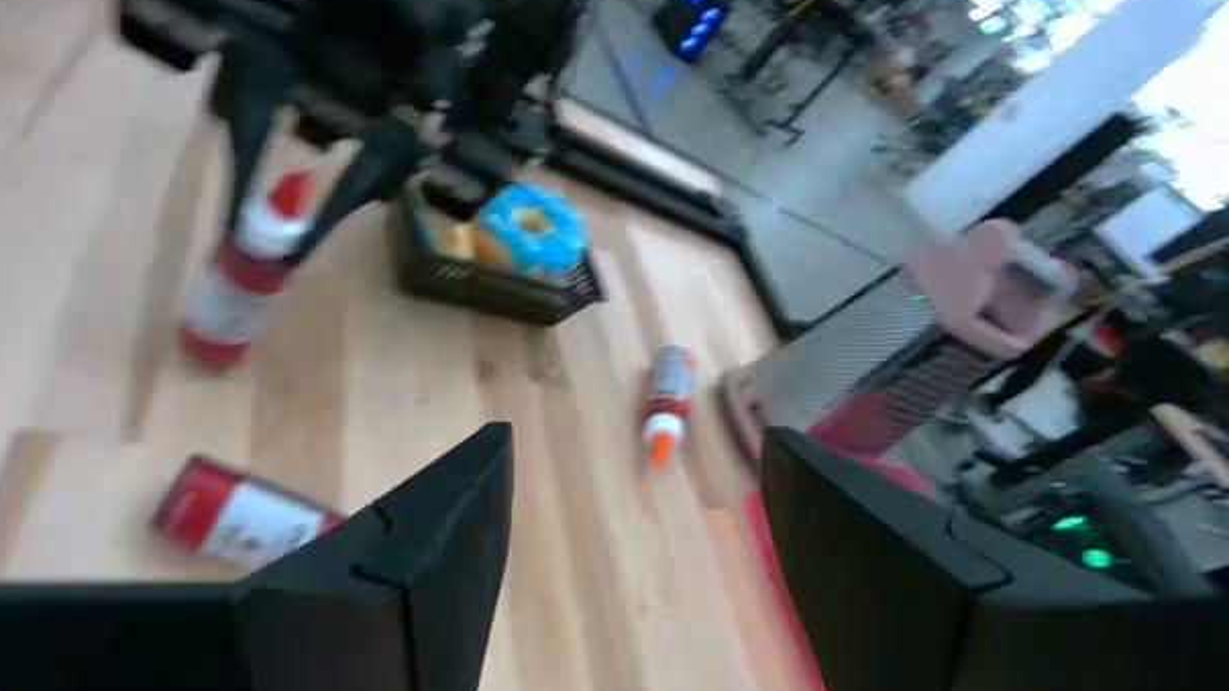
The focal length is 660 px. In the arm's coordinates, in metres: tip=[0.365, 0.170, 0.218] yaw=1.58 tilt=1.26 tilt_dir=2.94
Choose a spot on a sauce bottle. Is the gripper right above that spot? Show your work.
Sauce bottle: pixel (241, 276)
Where the gripper would land: below the image
Gap right in the image ≈ -0.087 m
Gap up in the image ≈ 0.170 m
Image right, in the arm's axes = (cos(yaw), sin(yaw)) = (cos(1.58), sin(1.58)) = (-0.009, 1.000)
Image up, in the arm's axes = (-sin(yaw), cos(yaw)) = (-1.000, -0.009)
Move = gap right * image right + gap up * image up = -0.087 * (-0.009, 1.000) + 0.170 * (-1.000, -0.009) = (-0.169, -0.089) m
Target = tip + move = (0.365, 0.170) + (-0.169, -0.089) = (0.196, 0.081) m
Distance to move = sqrt((-0.169)^2 + (-0.089)^2) = 0.191 m
Lined up (within 0.02 m)? 0.191 >= 0.02, so no
